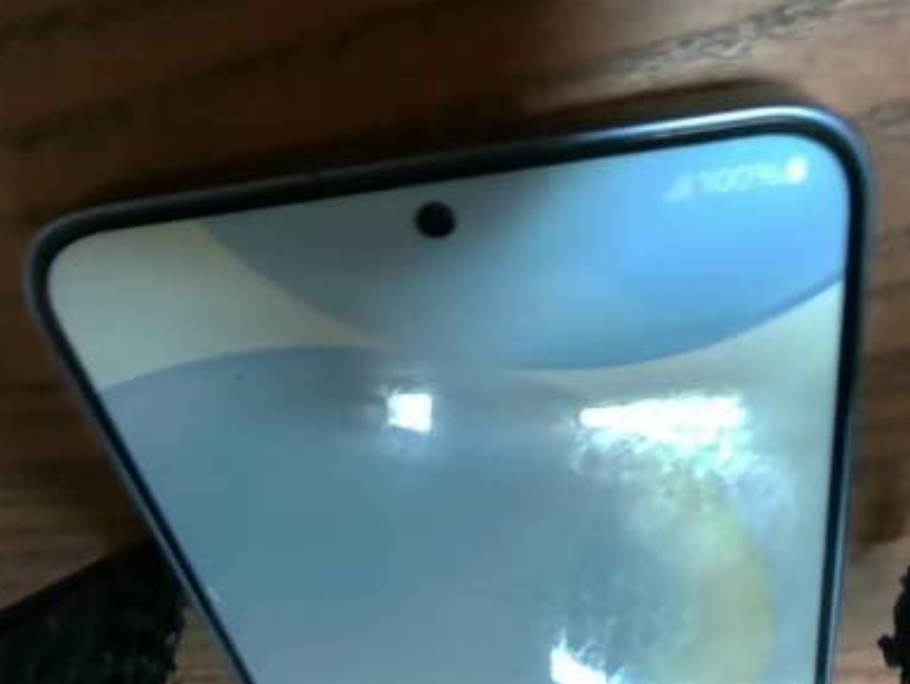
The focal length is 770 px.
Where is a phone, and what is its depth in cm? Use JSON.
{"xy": [463, 373], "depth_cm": 7.3}
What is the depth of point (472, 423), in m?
0.08
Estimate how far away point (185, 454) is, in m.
0.08
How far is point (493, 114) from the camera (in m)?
0.07
